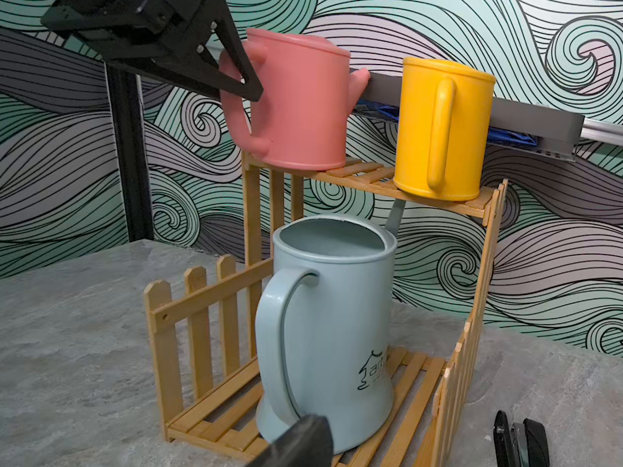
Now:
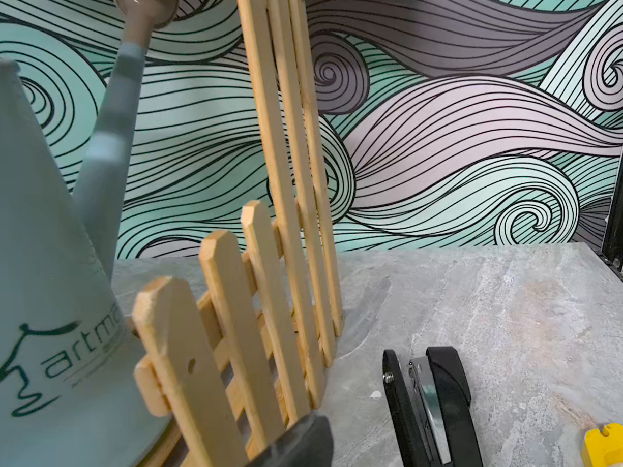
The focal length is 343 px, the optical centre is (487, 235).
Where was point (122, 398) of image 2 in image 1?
[383, 393]
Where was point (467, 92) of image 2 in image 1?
[585, 231]
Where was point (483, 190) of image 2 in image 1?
[584, 302]
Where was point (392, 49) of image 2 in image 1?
[539, 196]
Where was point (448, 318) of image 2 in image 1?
[540, 400]
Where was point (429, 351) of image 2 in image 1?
[525, 421]
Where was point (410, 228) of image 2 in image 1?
[522, 316]
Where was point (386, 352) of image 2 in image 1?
[500, 412]
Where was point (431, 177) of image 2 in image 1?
[546, 283]
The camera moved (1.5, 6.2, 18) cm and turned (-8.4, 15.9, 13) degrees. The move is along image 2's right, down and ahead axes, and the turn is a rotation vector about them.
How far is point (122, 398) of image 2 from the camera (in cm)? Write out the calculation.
In image 1: (383, 393)
Lens distortion: small, but non-square pixels can throw off triangulation
Depth ≈ 19.2 cm
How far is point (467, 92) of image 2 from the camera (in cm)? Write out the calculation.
In image 1: (585, 231)
Lens distortion: small, but non-square pixels can throw off triangulation
Depth ≈ 47.2 cm
